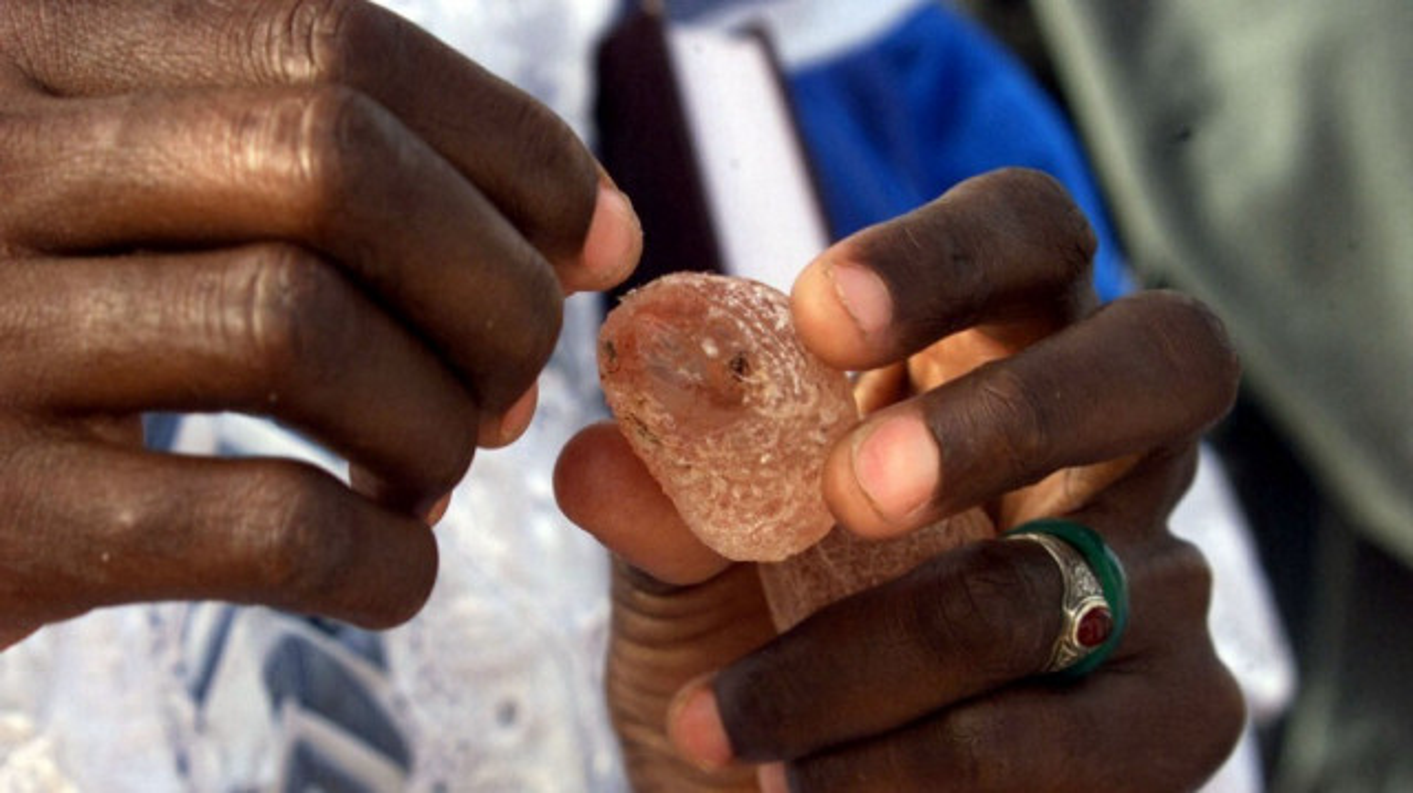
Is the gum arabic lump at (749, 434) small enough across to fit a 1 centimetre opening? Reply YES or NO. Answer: NO
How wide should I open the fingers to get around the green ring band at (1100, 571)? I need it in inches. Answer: 0.8
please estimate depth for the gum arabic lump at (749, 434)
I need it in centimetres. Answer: 25.7
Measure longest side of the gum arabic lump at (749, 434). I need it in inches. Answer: 2.0
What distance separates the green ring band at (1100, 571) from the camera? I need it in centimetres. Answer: 26.6
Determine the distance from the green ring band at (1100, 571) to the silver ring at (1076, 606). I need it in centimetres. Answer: 0.7
